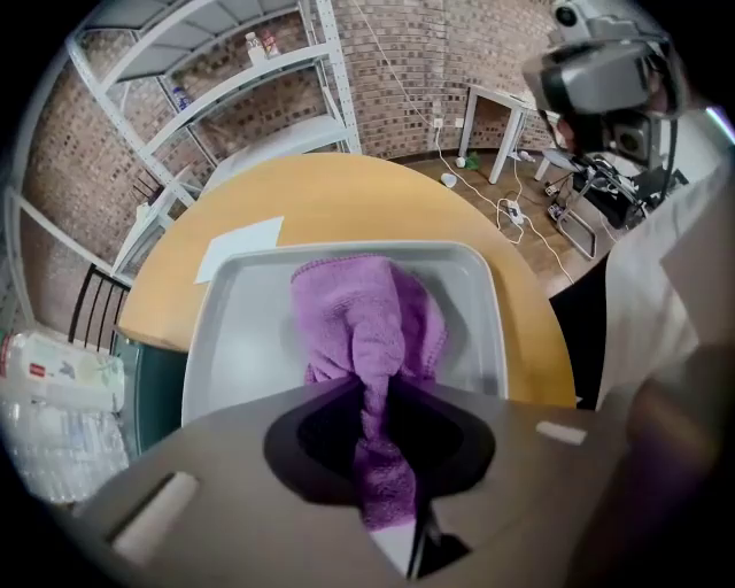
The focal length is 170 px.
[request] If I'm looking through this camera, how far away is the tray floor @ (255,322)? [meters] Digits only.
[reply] 0.139
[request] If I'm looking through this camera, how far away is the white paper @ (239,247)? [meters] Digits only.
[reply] 0.202
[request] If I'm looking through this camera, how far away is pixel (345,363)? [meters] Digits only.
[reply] 0.099
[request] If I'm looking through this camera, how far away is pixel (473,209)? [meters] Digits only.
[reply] 0.175
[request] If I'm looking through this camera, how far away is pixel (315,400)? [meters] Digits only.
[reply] 0.066
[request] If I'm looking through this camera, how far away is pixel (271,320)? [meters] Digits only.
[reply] 0.137
